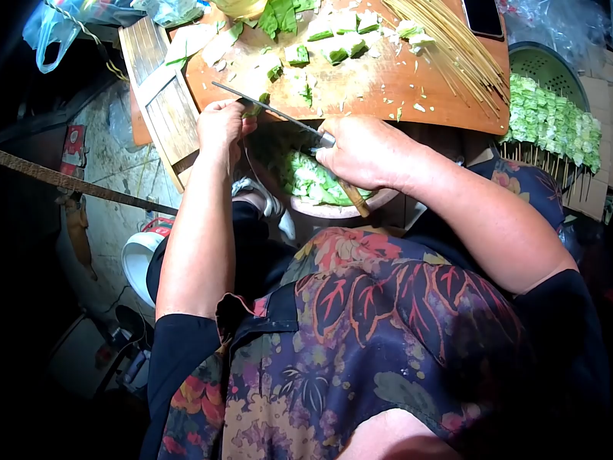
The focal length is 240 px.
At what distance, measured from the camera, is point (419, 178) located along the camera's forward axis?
18.4 cm

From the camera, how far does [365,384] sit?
4.97 inches

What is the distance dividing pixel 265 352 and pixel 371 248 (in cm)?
18.4

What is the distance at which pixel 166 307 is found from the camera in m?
0.197

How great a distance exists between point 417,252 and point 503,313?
13.8 centimetres

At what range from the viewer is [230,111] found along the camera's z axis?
0.913 feet

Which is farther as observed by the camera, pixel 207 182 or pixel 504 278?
pixel 207 182

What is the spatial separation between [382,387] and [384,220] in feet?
1.998

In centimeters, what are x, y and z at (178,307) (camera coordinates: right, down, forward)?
(-12.7, 7.7, 20.0)

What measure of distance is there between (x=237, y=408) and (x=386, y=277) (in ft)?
0.526

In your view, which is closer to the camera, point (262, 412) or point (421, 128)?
point (262, 412)

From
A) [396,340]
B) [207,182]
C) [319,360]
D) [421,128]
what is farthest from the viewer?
[421,128]

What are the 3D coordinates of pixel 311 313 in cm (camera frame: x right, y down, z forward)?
(0.3, 6.5, 17.6)

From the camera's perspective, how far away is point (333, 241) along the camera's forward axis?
0.291 m

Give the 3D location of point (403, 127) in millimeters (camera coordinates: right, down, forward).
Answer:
(205, -219, 441)

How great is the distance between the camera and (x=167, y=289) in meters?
0.204

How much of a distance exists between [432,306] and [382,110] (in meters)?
0.304

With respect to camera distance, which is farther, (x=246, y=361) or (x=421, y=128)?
(x=421, y=128)

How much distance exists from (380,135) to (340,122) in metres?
0.044

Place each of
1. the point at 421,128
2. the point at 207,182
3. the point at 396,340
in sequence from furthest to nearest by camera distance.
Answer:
the point at 421,128 → the point at 207,182 → the point at 396,340

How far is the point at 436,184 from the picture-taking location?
0.177m

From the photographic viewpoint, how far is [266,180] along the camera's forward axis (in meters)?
0.522

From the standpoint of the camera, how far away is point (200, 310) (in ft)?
0.703
